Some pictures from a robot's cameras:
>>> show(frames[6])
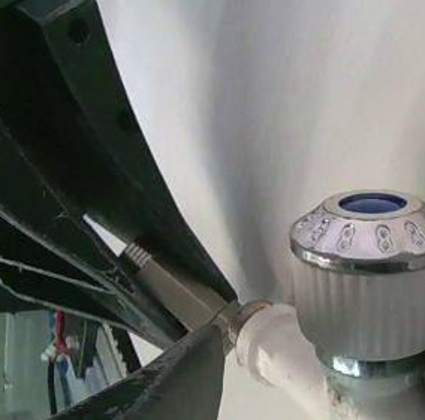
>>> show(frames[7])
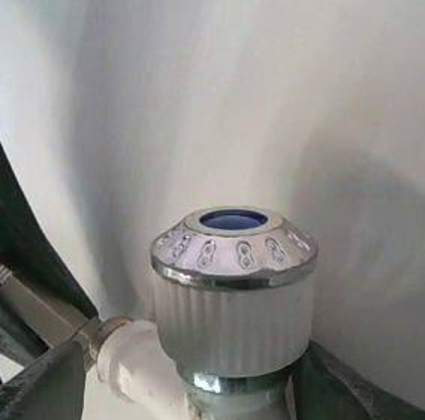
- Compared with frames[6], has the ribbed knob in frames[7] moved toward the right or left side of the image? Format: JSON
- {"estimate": "left"}
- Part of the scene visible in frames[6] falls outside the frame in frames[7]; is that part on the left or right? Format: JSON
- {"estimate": "left"}
